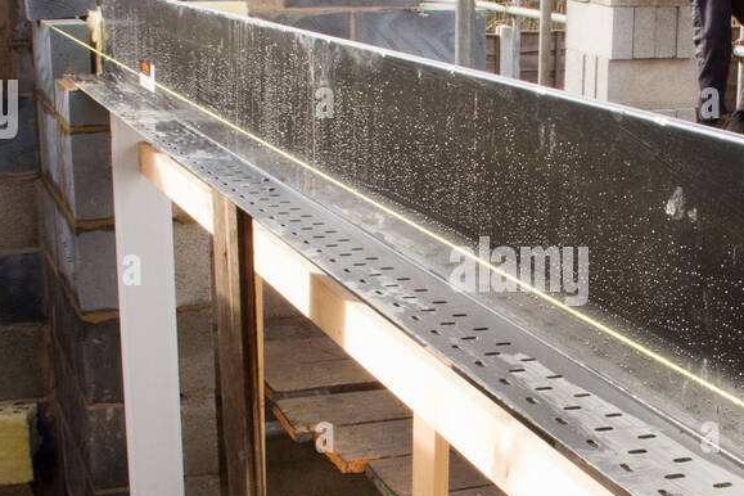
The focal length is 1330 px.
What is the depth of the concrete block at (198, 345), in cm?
579.7
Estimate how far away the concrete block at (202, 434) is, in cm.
581.6
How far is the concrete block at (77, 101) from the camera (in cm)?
519.5
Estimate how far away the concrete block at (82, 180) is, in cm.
529.7
